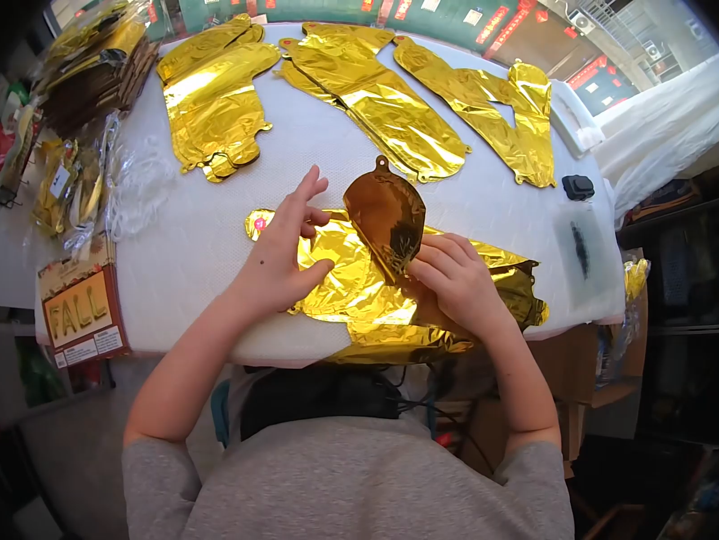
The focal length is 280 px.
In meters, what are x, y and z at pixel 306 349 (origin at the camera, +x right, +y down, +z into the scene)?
(-0.062, 0.092, 0.310)

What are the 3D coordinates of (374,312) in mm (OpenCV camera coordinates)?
(18, 50, 323)

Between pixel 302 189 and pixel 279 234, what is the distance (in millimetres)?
51

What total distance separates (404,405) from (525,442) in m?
0.224

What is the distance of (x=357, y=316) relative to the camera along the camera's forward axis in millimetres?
318

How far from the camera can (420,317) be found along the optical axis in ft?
1.106

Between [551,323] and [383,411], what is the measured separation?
0.314 metres

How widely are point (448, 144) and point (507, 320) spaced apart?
0.888 ft

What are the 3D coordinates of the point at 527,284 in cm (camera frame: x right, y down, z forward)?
(25.9, 2.0, 37.2)

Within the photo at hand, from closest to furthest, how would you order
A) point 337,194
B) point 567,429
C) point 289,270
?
point 289,270 < point 337,194 < point 567,429

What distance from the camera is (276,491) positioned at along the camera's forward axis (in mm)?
176

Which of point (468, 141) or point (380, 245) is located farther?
point (468, 141)

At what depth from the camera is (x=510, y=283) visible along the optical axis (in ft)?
1.213

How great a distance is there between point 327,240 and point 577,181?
516mm

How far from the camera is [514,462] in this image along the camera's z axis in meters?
0.258

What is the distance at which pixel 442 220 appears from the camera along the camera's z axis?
1.202 ft

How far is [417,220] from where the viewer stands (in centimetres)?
27.5

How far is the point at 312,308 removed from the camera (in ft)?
1.016

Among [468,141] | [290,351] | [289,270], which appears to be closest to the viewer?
[289,270]

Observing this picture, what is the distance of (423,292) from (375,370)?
0.645 ft

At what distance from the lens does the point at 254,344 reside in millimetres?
302

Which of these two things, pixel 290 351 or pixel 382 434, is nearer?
pixel 382 434
